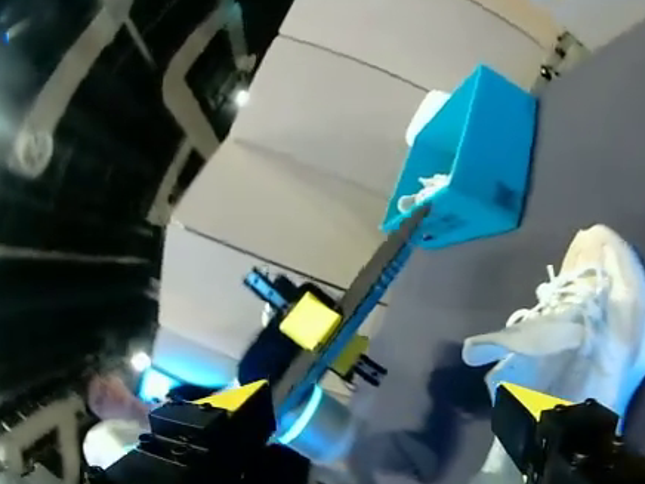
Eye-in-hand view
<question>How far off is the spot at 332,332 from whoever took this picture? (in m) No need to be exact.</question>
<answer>0.15m</answer>
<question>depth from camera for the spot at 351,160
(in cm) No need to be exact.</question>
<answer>204cm</answer>
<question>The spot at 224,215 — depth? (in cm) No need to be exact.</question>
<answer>178cm</answer>
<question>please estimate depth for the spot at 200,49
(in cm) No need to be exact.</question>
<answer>392cm</answer>
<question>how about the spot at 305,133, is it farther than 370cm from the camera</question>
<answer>no</answer>
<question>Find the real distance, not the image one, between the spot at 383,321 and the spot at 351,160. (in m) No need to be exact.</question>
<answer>1.38m</answer>
